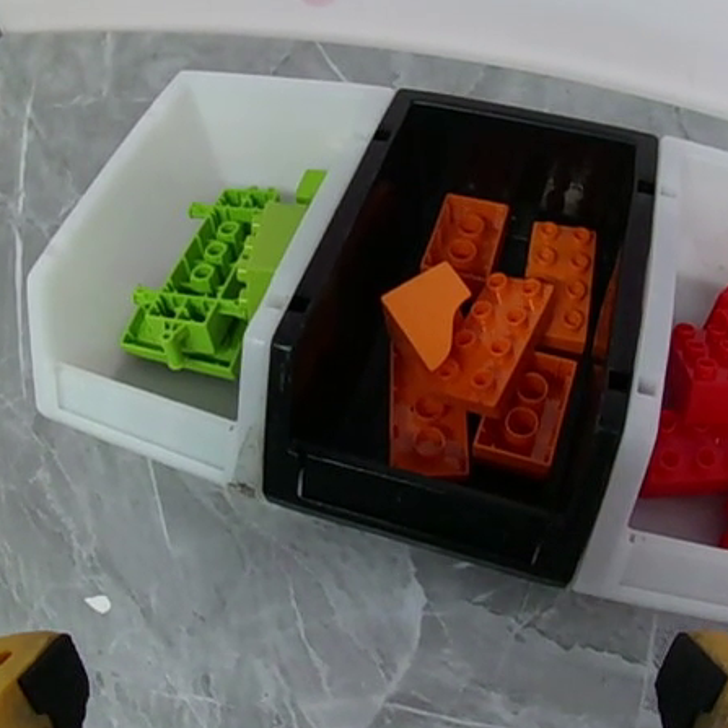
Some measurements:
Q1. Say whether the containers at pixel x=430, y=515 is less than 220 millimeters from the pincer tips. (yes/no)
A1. yes

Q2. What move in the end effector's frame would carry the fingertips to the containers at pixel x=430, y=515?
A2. right by 21 millimeters, then down by 76 millimeters, then forward by 124 millimeters

